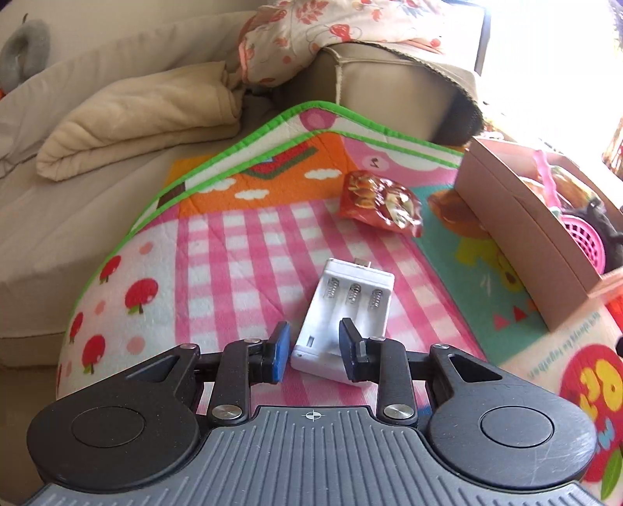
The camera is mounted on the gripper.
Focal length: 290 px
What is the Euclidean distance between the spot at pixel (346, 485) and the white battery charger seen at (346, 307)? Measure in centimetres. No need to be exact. roughly 12 cm
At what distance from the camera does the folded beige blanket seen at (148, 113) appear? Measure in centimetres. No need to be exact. roughly 41 cm
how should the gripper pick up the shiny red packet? gently, without crushing it
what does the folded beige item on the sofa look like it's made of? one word fabric
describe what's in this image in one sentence A black gripper faces a colourful patterned mat holding a white battery charger, a shiny red packet and an open box of items, with a beige sofa and folded blanket behind.
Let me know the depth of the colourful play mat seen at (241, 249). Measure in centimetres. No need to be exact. roughly 22 cm
